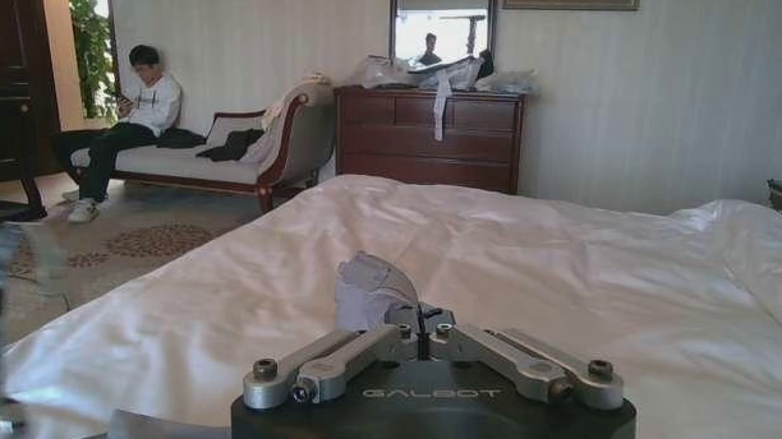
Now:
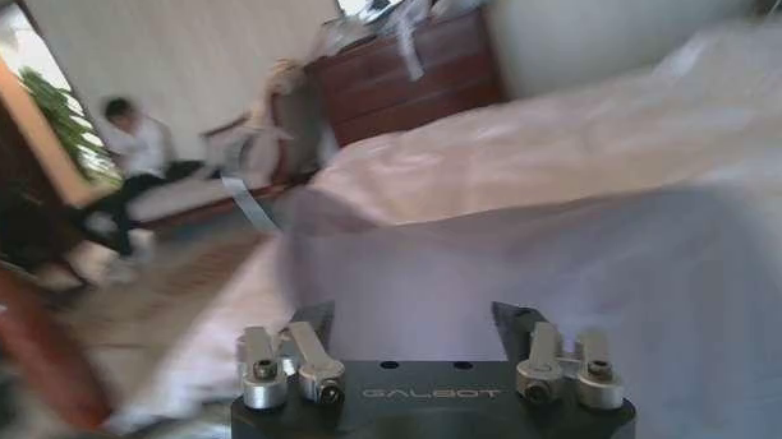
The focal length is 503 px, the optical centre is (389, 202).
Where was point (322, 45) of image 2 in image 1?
[361, 74]
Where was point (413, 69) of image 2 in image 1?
[438, 130]
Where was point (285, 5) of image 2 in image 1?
[342, 26]
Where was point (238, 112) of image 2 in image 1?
[256, 105]
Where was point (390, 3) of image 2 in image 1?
[440, 61]
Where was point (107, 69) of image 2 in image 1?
[153, 18]
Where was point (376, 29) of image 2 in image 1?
[417, 80]
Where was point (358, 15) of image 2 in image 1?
[406, 61]
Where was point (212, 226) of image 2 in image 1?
[186, 202]
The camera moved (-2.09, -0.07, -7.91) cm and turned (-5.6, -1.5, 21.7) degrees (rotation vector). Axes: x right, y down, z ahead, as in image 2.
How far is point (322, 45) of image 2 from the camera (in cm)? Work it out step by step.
In image 1: (361, 74)
Lens distortion: small
With the camera's turn undone = (361, 74) rotated by (5.6, 1.5, -21.7) degrees = (317, 39)
Disparity in y = 39 - 45 = -6 px, too small to triangulate
Estimated depth ≈ 320.6 cm
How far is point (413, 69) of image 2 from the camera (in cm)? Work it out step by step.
In image 1: (438, 130)
Lens distortion: small
With the camera's turn undone = (438, 130) rotated by (5.6, 1.5, -21.7) degrees = (412, 64)
Disparity in y = 64 - 69 = -5 px, too small to triangulate
Estimated depth ≈ 303.9 cm
